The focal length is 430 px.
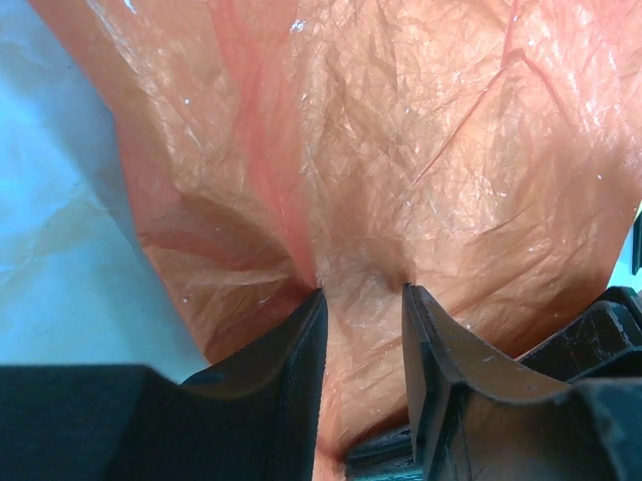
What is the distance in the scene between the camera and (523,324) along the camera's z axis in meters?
0.181

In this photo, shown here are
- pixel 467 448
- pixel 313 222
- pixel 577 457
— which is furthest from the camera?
pixel 313 222

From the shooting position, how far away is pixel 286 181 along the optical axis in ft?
0.413

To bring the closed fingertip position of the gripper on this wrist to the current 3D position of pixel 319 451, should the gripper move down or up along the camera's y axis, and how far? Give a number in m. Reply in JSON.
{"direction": "down", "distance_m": 0.063}

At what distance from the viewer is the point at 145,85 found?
9.9cm

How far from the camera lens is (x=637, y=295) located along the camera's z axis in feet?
0.495

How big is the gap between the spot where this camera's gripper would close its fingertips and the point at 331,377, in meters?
0.036

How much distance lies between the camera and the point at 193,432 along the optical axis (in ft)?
0.151

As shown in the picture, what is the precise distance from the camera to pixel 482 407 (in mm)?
50

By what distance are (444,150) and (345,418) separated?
11.1 cm

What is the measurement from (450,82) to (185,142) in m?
0.088

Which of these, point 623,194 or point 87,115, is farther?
point 623,194

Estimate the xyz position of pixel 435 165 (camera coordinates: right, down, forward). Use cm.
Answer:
(4.0, -2.6, 14.6)

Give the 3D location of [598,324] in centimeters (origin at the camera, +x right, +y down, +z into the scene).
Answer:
(9.9, 3.0, 14.4)

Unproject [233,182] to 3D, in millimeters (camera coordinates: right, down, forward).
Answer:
(-22, -15, 114)

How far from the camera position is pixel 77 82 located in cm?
9.5

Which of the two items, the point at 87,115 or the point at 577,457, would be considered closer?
the point at 577,457

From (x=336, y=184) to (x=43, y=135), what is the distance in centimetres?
7.3

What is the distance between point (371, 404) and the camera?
0.176 metres

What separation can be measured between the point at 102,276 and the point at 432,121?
107 millimetres

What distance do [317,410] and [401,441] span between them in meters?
0.075

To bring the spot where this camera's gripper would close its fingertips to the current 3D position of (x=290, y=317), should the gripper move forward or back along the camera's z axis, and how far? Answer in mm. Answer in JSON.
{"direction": "back", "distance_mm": 33}

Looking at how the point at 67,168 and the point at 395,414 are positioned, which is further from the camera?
the point at 395,414

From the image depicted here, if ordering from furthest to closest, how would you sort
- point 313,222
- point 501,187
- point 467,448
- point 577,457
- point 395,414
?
point 395,414 > point 501,187 > point 313,222 > point 467,448 > point 577,457

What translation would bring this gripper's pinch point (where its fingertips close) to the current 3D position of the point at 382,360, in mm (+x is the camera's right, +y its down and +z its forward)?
(8, 28, 21)

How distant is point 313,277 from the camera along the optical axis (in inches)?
5.48

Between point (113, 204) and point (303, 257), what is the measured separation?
0.053m
